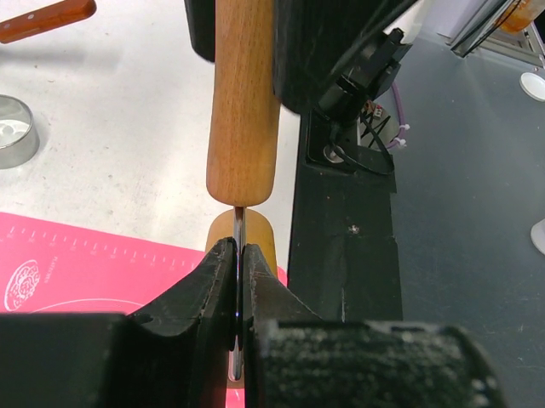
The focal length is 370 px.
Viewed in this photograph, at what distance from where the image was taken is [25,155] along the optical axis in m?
0.362

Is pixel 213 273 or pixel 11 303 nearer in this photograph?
pixel 213 273

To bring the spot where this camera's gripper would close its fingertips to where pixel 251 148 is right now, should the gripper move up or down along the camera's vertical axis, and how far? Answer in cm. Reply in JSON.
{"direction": "up", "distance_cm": 3.9}

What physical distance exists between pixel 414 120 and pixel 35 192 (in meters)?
0.522

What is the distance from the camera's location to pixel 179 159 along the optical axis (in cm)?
42.4

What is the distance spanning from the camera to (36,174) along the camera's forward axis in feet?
1.200

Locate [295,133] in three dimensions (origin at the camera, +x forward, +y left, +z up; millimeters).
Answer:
(495, -30, 94)

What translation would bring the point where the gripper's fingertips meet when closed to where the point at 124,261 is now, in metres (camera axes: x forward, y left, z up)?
(0.201, 0.130, -0.037)

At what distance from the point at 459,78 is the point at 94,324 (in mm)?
770

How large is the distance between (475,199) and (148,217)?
0.444m

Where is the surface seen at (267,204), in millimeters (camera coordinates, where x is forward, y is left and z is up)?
(429, 6, -1)

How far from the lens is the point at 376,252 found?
1.436 ft

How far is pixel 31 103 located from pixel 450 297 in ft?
1.753

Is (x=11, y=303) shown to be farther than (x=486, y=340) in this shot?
No

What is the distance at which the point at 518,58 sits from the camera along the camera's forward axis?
77.8 cm

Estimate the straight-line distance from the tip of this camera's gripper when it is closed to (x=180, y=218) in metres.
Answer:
0.255

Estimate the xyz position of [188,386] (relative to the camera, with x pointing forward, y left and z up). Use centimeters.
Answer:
(5.5, 1.3, -2.8)

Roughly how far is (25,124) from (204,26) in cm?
34.5

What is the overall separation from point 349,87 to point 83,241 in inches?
13.69

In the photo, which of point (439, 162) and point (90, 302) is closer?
point (90, 302)

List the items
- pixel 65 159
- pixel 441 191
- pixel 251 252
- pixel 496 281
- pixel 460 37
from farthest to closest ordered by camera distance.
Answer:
pixel 460 37
pixel 441 191
pixel 496 281
pixel 65 159
pixel 251 252

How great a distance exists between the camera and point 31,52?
43.7 cm

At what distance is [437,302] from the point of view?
431 mm

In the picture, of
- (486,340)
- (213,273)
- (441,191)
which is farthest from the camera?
(441,191)

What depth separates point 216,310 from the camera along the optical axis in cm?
8.4

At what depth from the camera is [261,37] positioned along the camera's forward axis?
121 millimetres

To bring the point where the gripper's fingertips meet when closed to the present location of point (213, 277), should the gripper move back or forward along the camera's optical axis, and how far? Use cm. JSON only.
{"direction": "back", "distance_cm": 4.7}
